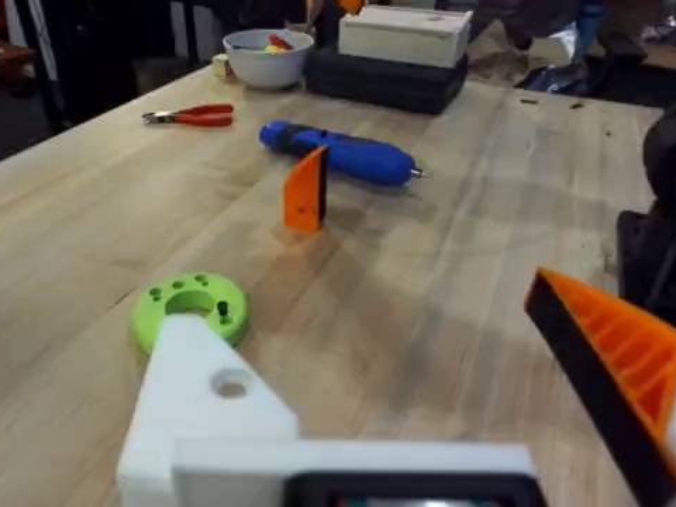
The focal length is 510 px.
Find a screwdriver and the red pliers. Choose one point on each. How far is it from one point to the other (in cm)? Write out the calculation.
Screwdriver: at (338, 149), depth ≈ 60.0 cm
Red pliers: at (190, 116), depth ≈ 75.4 cm
Gap across the image ≈ 22.0 cm
Depth gap = 75.4 - 60.0 = 15.4 cm
Distance = √(gap across the image² + depth gap²) = √(22.0² + 15.4²) = 26.9 cm
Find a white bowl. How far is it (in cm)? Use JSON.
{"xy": [268, 57], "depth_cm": 80.7}
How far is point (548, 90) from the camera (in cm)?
141.3
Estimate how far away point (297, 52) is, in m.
0.820
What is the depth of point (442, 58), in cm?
76.2
